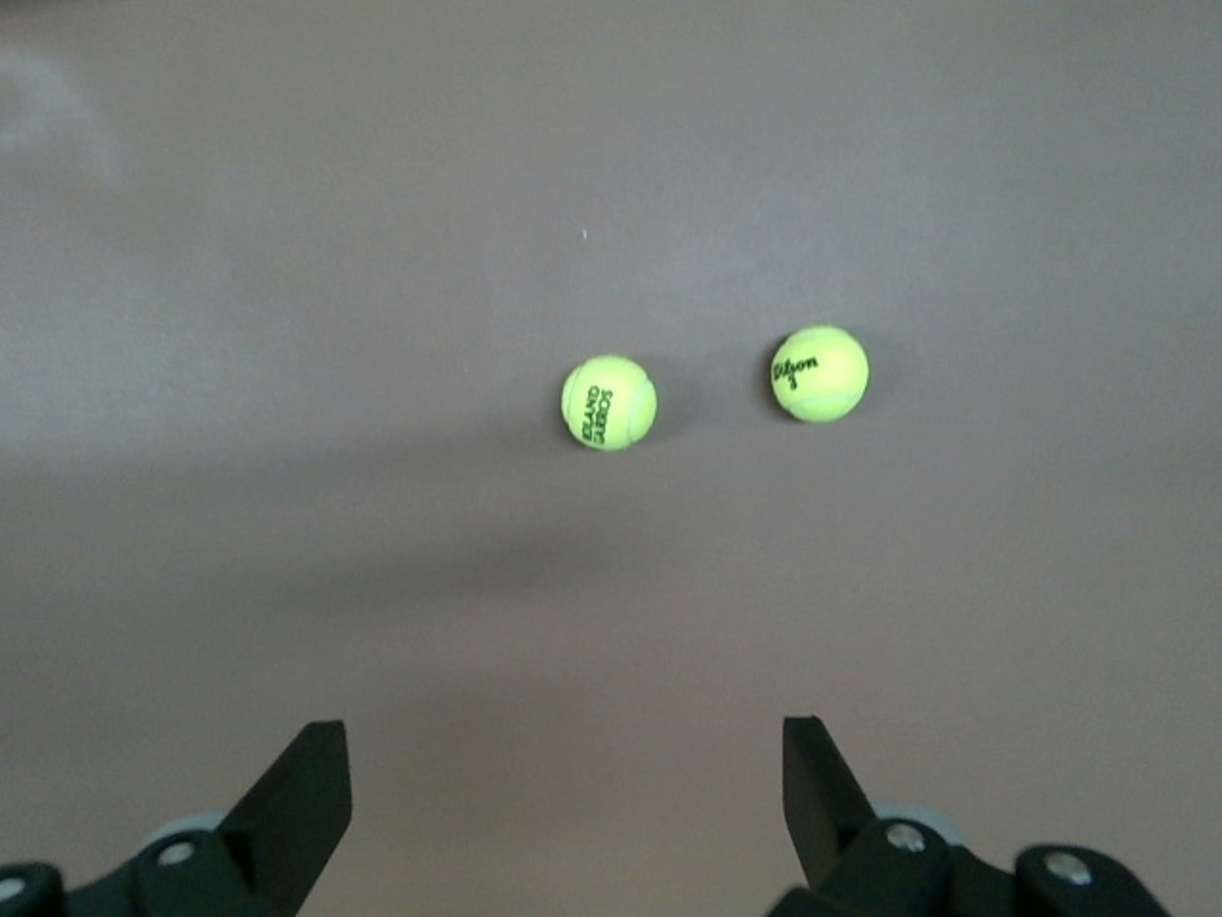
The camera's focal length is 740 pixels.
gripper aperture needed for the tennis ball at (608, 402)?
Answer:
About 6.6 centimeters.
